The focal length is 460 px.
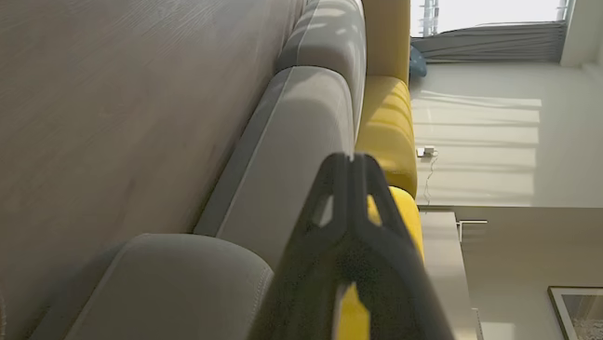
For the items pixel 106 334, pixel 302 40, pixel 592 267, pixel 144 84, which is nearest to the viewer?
pixel 106 334

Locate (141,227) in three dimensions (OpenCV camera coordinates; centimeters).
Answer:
(-31.8, 11.2, 98.4)

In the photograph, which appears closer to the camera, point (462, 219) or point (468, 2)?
point (462, 219)

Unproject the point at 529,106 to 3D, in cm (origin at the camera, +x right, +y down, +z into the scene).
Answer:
(172.8, -47.0, 325.1)

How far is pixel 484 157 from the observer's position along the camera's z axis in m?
2.723

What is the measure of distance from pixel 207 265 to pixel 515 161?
247.6 cm

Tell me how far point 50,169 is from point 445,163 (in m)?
2.312

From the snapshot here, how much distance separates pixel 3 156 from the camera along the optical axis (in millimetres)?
634

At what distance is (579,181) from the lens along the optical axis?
2528 millimetres

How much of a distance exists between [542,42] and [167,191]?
3.830 metres

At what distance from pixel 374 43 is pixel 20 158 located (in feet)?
8.488

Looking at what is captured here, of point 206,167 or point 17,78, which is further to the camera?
point 206,167

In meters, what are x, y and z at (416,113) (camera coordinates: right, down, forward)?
(0.818, -0.404, 3.184)

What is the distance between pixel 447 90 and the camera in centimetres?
348.0

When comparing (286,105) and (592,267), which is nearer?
(286,105)

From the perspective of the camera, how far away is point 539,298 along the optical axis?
2.240 m

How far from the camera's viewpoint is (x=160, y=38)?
101.1cm

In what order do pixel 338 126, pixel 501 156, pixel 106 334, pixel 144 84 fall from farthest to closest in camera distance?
pixel 501 156 > pixel 338 126 > pixel 144 84 > pixel 106 334

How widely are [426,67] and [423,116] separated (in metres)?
0.912

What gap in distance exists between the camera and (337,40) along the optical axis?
1.987m

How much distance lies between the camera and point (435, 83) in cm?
359.9

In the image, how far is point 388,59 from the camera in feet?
9.789

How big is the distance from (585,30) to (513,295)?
274.3cm
